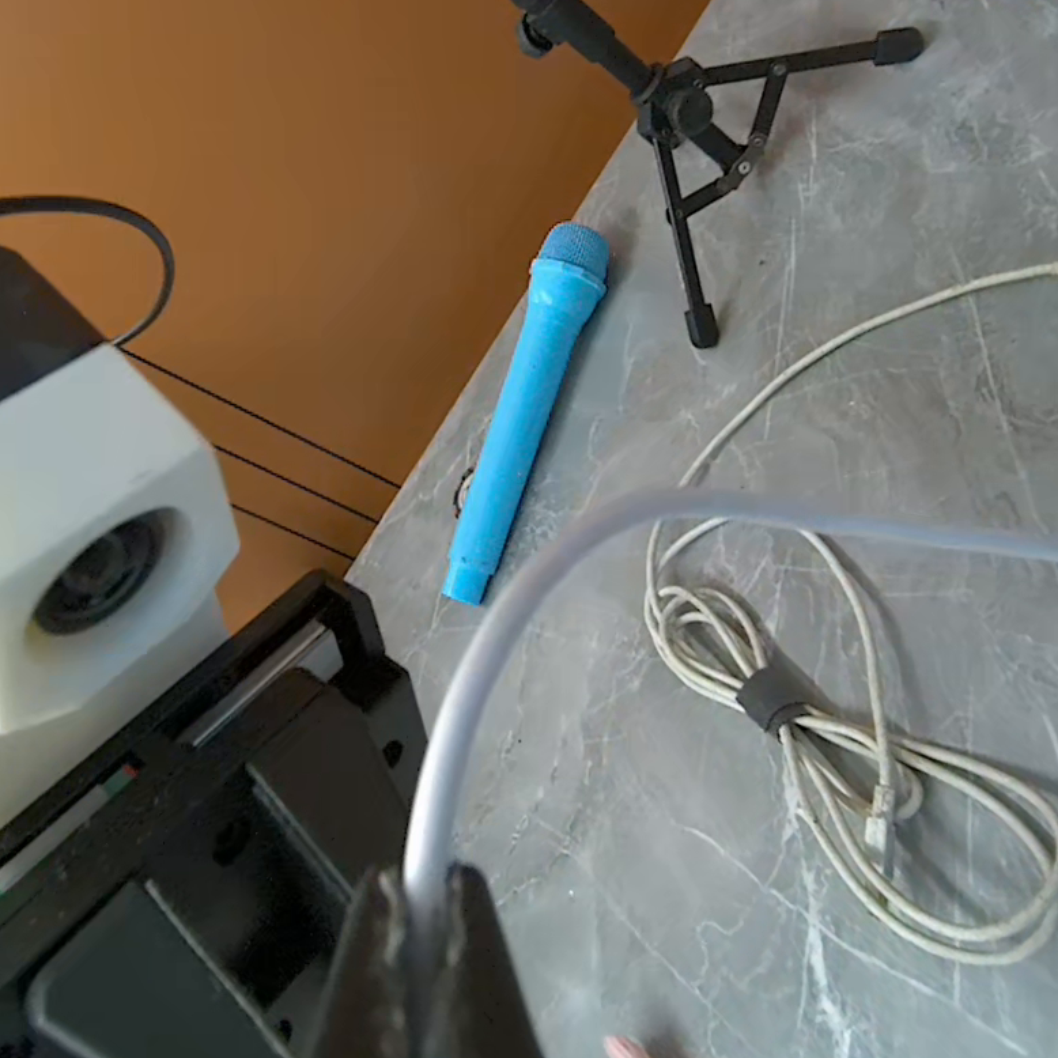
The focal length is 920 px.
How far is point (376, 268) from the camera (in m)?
0.695
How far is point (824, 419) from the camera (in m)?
0.416
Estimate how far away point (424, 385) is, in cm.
74.2
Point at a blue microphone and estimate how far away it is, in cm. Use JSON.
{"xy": [565, 293], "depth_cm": 57.0}
